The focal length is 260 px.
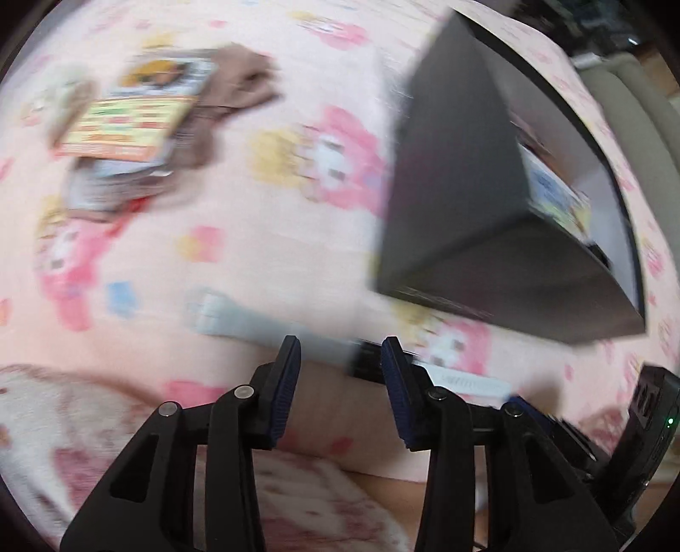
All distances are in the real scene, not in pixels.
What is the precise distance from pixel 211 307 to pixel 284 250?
0.054 meters

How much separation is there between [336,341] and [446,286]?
0.070 m

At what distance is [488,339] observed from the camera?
0.182 metres

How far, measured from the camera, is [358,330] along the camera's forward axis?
0.509 ft

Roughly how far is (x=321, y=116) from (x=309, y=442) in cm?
22.7

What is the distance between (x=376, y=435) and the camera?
0.150 meters

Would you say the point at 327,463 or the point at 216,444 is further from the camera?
the point at 327,463

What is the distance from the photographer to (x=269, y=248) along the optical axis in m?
0.146

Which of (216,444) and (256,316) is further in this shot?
(256,316)

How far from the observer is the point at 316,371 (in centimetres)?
14.5

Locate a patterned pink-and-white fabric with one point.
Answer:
(63, 423)

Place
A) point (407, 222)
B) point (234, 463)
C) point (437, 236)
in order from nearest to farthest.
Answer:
point (234, 463)
point (437, 236)
point (407, 222)

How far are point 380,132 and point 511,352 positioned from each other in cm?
21.7

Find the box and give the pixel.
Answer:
[489, 190]

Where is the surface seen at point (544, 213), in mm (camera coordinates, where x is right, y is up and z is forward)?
(62, 20, 58)

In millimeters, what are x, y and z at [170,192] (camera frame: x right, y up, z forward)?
(-105, 54, 132)

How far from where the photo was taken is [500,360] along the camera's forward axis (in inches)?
7.16

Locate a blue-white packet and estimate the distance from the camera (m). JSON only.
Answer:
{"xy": [551, 190], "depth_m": 0.201}

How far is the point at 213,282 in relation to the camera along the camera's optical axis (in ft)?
0.438

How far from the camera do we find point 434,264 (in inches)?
4.33

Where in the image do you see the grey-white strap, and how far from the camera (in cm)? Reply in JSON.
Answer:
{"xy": [229, 313], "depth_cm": 13.4}
